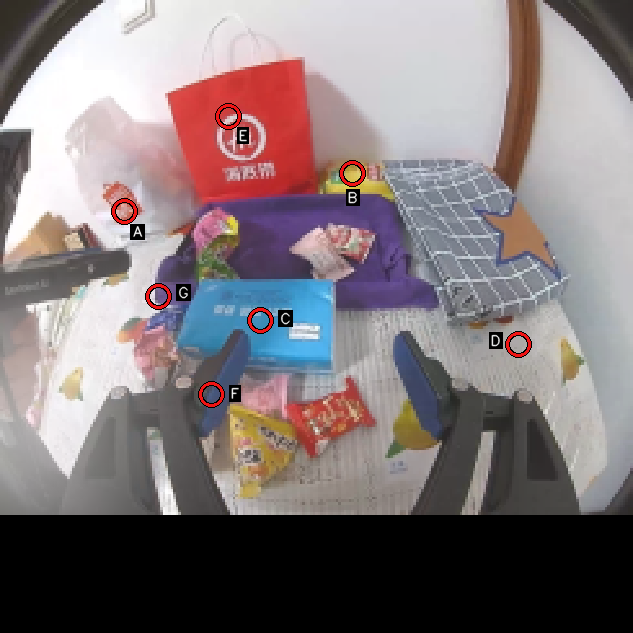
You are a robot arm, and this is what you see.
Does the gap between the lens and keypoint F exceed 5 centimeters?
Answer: Yes.
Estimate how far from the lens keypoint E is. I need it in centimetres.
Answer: Approx. 31.0 centimeters.
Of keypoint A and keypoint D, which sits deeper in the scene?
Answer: Keypoint A.
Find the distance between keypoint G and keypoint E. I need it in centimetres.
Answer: Approx. 29.8 centimeters.
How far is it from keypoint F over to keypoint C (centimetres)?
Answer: Approx. 14.8 centimeters.
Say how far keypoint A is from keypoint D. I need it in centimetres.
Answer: Approx. 69.5 centimeters.
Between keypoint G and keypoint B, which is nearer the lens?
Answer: Keypoint G.
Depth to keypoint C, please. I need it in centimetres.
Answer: Approx. 21.6 centimeters.
